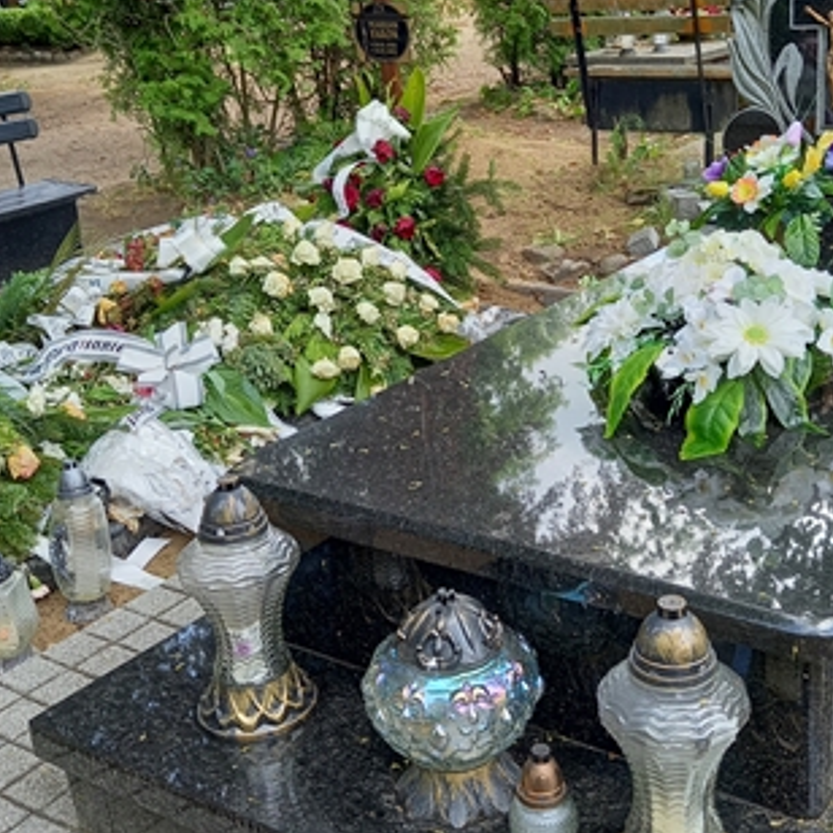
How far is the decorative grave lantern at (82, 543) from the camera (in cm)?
249.0
